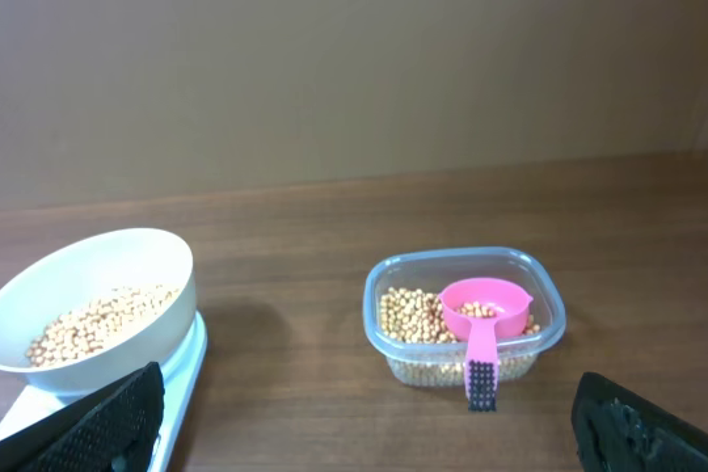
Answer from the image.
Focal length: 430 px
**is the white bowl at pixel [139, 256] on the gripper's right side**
Nope.

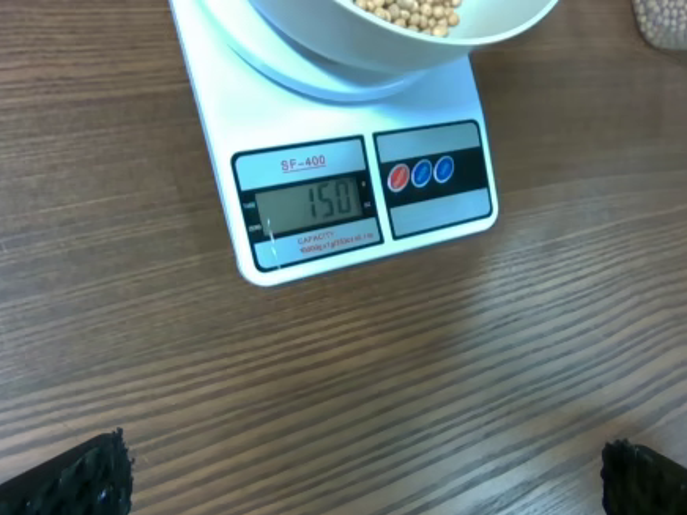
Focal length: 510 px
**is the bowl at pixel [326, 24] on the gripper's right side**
Nope.

